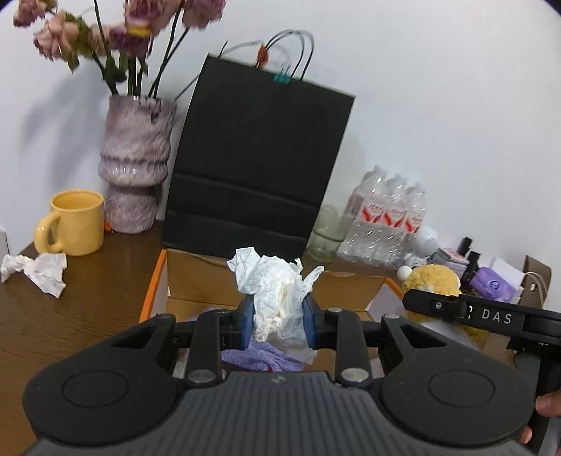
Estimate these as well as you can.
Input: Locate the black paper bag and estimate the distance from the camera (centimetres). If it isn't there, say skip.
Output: (x=259, y=160), 40.9cm
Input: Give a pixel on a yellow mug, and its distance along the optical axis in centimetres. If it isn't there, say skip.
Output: (x=75, y=221), 29.5cm
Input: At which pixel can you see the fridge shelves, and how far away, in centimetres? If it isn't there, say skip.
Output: skip
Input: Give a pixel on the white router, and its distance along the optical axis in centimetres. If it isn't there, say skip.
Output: skip
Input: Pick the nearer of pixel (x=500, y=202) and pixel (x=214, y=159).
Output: pixel (x=214, y=159)
